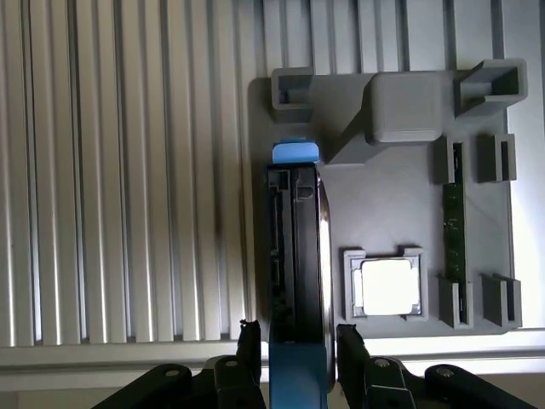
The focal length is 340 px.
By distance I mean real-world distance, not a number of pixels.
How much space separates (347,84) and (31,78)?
269mm

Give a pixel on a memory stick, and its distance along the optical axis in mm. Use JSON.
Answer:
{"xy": [456, 221], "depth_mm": 249}

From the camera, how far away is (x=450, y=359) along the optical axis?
0.902 ft

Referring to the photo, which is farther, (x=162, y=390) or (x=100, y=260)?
(x=100, y=260)

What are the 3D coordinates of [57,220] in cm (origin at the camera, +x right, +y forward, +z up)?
(-18.3, 28.3, -1.0)

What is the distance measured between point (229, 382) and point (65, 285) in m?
0.255

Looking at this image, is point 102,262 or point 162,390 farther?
point 102,262

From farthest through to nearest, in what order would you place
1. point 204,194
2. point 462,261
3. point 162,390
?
point 204,194, point 462,261, point 162,390

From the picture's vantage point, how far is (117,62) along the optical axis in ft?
0.924

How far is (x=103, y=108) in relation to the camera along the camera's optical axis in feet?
0.925

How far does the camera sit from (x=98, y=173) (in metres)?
0.282

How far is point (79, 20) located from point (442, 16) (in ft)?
1.002

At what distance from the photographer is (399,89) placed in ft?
0.433

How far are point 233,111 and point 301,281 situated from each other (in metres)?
0.194

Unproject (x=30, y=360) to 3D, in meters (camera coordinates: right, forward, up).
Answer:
(-0.206, 0.282, -0.130)

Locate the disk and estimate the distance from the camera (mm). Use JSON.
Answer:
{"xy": [299, 247], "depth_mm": 123}

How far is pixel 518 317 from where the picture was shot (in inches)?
9.57

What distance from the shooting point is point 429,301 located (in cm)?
26.4

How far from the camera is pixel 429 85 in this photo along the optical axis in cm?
13.2
